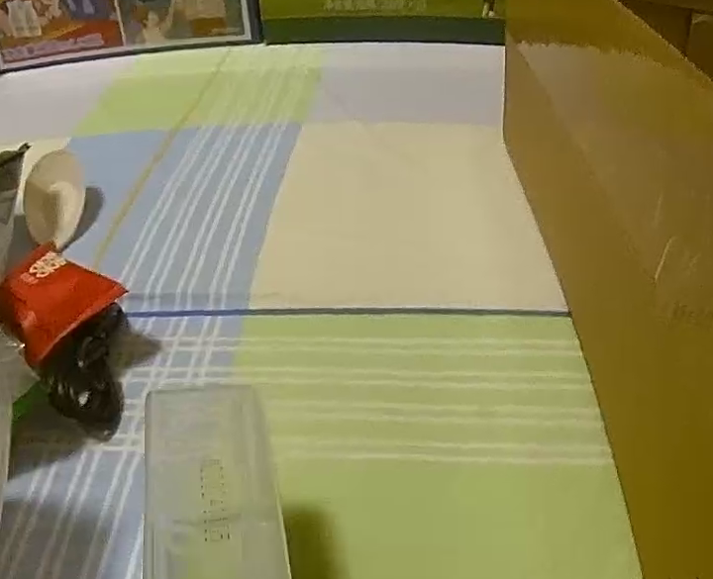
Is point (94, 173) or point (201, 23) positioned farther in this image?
point (201, 23)

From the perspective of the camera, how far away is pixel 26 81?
54.0 centimetres

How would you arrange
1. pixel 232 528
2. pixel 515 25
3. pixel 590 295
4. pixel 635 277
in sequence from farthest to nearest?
pixel 515 25 → pixel 590 295 → pixel 635 277 → pixel 232 528

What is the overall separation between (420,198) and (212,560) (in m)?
0.27

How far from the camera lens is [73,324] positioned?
25.2cm

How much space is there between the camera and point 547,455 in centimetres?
23.7

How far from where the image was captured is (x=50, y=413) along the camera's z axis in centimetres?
25.4

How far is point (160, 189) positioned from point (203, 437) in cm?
25.5

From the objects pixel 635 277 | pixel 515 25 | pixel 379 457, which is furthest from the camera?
pixel 515 25

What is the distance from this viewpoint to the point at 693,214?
16.7 cm

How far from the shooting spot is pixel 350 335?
0.29 metres

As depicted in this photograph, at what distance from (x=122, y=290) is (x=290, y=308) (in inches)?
2.70

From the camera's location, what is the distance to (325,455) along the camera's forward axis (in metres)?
0.24

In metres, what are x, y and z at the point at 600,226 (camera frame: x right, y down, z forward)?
(0.084, -0.024, 0.245)

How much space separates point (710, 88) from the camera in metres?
0.15

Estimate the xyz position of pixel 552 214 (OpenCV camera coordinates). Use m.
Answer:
(0.085, -0.034, 0.314)

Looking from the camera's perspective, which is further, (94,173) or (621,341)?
(94,173)

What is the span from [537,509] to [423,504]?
0.04 metres

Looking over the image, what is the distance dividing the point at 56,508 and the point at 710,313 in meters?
0.20

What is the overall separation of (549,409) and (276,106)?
28.2 centimetres

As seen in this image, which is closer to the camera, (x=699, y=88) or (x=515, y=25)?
(x=699, y=88)

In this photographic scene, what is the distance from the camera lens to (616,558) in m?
0.20

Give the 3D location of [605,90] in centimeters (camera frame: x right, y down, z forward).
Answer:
(8.1, -6.6, 22.5)
